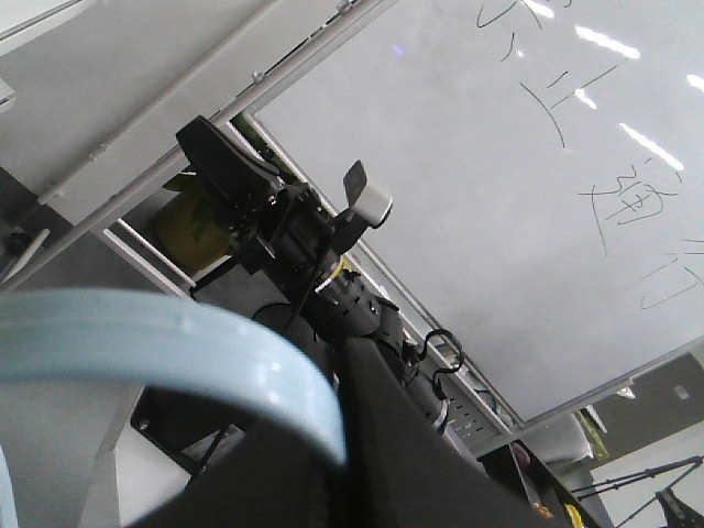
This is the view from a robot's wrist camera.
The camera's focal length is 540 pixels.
**what is distance of the surface at x=700, y=296 to the camera
Tell me briefly.**
Close to 131.4 centimetres.

**what is distance of the surface at x=114, y=160 to the camera
Tell me briefly.**
Close to 142.9 centimetres.

**what is distance of the surface at x=139, y=146 to the camera
Tell me briefly.**
Close to 141.0 centimetres.

**what is distance of the surface at x=419, y=429 to the camera
Tell me briefly.**
Close to 8.1 centimetres.

**what is distance of the surface at x=398, y=209 to the camera
Tell me briefly.**
Close to 116.5 centimetres.

**what is distance of the surface at x=416, y=149 to the camera
Tell me briefly.**
Close to 109.3 centimetres.

**Is it more than 97 centimetres from the camera to the surface at x=282, y=194?**
No.

**From the surface at x=416, y=149, how far is the surface at x=139, y=146? Tell me briefly.**
roughly 74.8 centimetres

